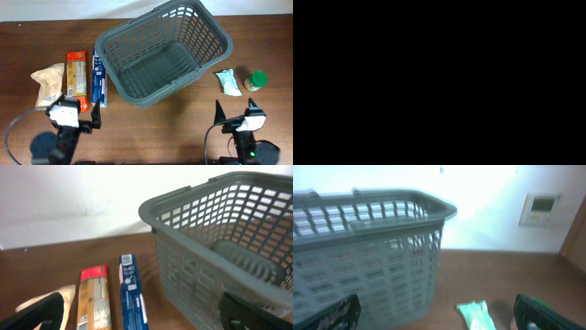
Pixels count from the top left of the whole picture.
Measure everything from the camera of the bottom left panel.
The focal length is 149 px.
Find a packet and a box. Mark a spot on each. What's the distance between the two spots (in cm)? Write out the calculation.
Packet: at (94, 298), depth ≈ 42.3 cm
Box: at (132, 293), depth ≈ 38.1 cm
Difference in the image plane ≈ 11.9 cm
Depth difference = 42.3 - 38.1 = 4.2 cm
Straight-line distance = sqrt(difference in the image plane^2 + depth difference^2) = sqrt(11.9^2 + 4.2^2) = 12.6 cm
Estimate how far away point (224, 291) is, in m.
0.192
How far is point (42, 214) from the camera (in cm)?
59.8
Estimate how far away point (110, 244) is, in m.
0.659
